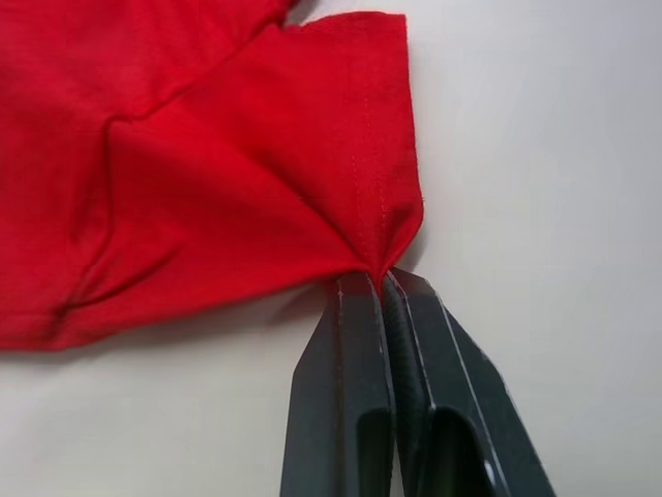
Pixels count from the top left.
Q: Work out whether the spot at pixel (373, 16) or the spot at pixel (471, 245) is the more distant one. Reply in plain English.
A: That would be the spot at pixel (373, 16).
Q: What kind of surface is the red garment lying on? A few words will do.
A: A plain, whitish surface
Q: Give the depth of the spot at pixel (313, 387) relative to the camera. Answer in millimeters. Reply in plain English.
A: It's 62 mm away.
Q: i need the depth for the pinched cloth near (377, 258)
Answer in millimeters. Reply in plain English.
A: Its depth is about 92 mm.
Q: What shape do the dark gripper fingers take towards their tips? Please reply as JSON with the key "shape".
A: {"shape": "tapered"}
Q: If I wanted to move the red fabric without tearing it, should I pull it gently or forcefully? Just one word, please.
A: Gently
